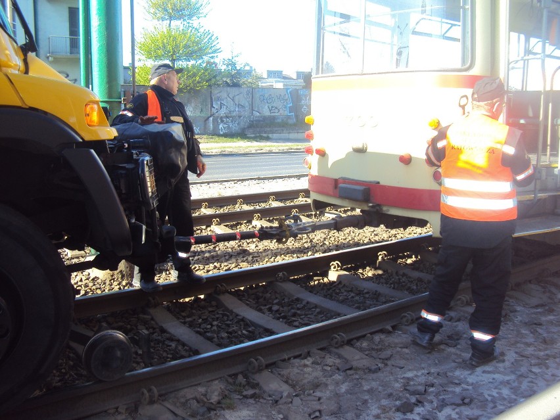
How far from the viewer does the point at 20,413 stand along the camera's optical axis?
3.04 meters

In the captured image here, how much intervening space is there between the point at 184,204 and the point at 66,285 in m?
2.64

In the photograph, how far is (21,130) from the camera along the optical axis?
8.73 ft

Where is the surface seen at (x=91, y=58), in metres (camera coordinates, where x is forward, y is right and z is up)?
(6.22, -2.06, 1.65)

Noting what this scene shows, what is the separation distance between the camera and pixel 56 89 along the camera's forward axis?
9.17 ft

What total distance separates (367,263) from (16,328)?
169 inches

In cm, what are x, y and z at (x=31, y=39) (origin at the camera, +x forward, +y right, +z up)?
(316, -138, 95)

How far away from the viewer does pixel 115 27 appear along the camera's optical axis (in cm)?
602

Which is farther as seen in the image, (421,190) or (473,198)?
(421,190)

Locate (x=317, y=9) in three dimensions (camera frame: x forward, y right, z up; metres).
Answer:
(6.98, 0.46, 2.46)

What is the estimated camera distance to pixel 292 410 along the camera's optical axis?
3.36 metres

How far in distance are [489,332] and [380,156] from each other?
2.70m

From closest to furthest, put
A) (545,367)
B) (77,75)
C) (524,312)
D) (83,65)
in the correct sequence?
1. (545,367)
2. (524,312)
3. (83,65)
4. (77,75)

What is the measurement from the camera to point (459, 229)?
4121 mm

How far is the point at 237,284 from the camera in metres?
5.37

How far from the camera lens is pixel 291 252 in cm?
696

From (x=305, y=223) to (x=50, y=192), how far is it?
3.06 metres

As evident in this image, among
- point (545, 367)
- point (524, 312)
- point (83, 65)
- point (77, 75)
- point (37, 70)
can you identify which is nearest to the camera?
point (37, 70)

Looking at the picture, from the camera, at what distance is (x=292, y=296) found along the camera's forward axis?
5312 millimetres

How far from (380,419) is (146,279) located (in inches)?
95.6

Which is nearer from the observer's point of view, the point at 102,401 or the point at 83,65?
the point at 102,401

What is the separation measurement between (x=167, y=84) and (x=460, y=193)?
9.42 feet

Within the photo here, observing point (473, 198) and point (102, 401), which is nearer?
point (102, 401)
